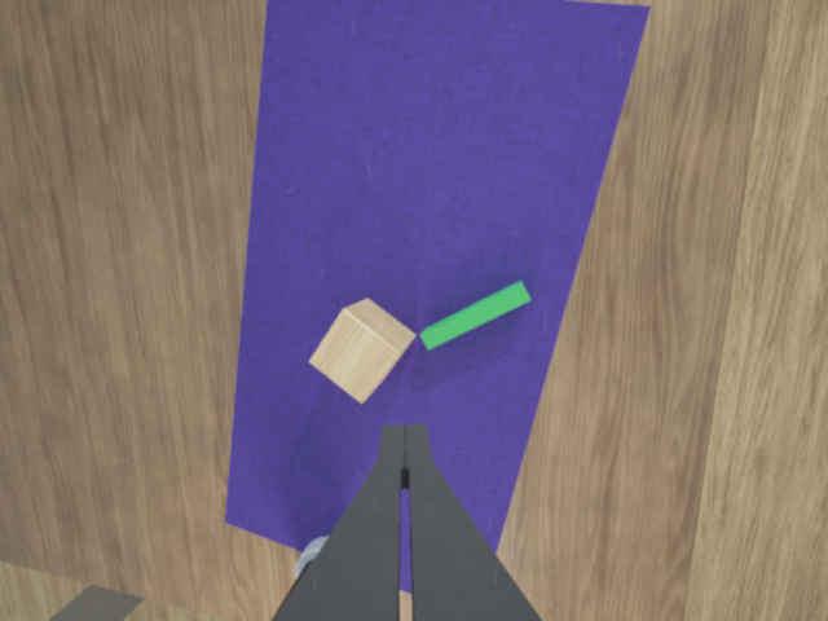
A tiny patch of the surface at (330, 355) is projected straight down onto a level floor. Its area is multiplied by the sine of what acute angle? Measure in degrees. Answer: Approximately 90 deg.
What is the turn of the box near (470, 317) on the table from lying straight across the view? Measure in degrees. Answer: Approximately 30 deg.
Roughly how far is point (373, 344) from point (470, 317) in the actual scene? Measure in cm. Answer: Approximately 9 cm.
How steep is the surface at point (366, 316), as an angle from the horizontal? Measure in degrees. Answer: Approximately 90 deg.
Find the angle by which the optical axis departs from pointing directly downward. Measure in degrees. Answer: Approximately 17 deg.
